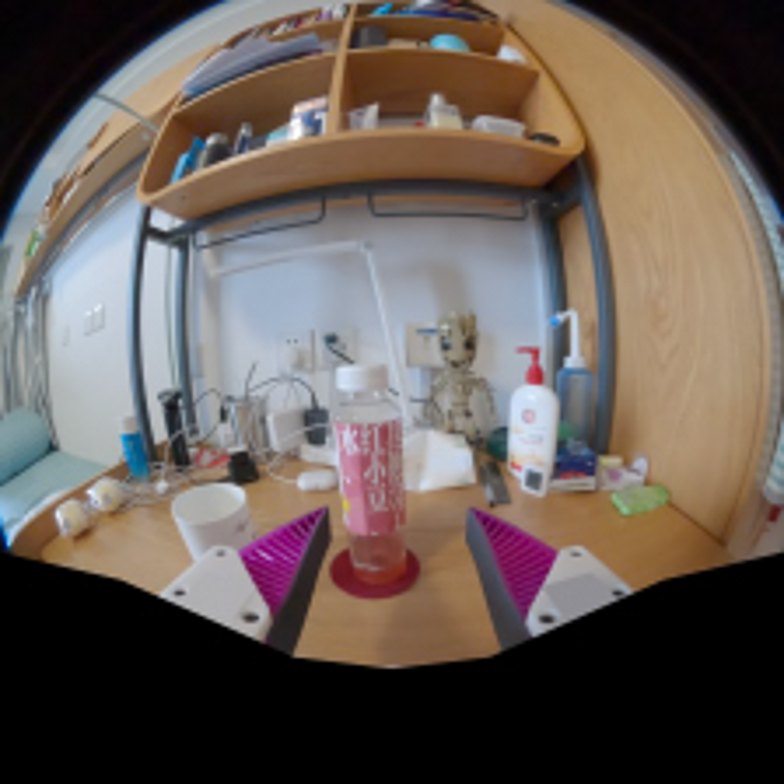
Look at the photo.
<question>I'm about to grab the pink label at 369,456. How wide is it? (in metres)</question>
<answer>0.04 metres.</answer>
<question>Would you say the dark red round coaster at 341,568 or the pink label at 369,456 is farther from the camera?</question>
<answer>The dark red round coaster.</answer>
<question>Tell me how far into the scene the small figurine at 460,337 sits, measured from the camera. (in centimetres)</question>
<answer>45 centimetres.</answer>
